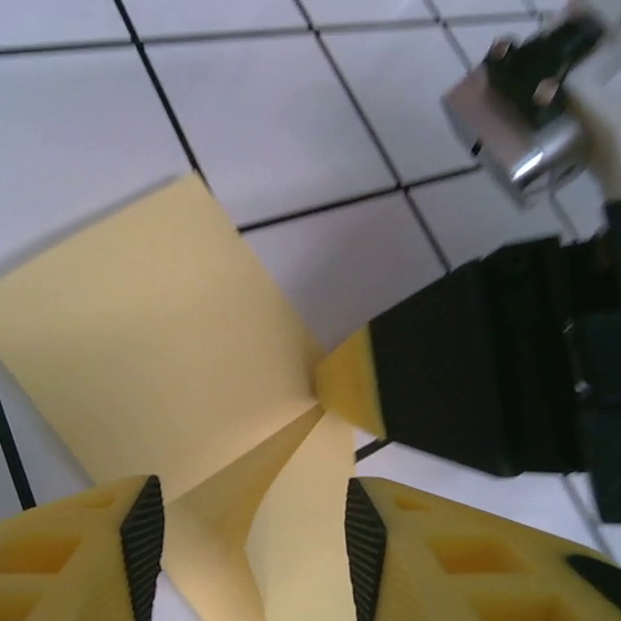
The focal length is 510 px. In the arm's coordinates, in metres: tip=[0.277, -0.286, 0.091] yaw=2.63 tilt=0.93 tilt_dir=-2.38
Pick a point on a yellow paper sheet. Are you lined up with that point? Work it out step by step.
Yellow paper sheet: pixel (148, 333)
Where the gripper would land if lowered straight down: (162, 515)
Gap right in the image: about -0.010 m
Gap up in the image: about 0.060 m
Image right, in the arm's axes = (cos(yaw), sin(yaw)) = (cos(2.63), sin(2.63)) = (-0.872, 0.490)
Image up, in the arm's axes = (-sin(yaw), cos(yaw)) = (-0.490, -0.872)
Move = gap right * image right + gap up * image up = -0.010 * (-0.872, 0.490) + 0.060 * (-0.490, -0.872) = (-0.021, -0.057) m
Target = tip + move = (0.277, -0.286) + (-0.021, -0.057) = (0.256, -0.343) m
Distance to move = sqrt((-0.021)^2 + (-0.057)^2) = 0.061 m
Lined up (within 0.02 m)? 0.061 >= 0.02, so no
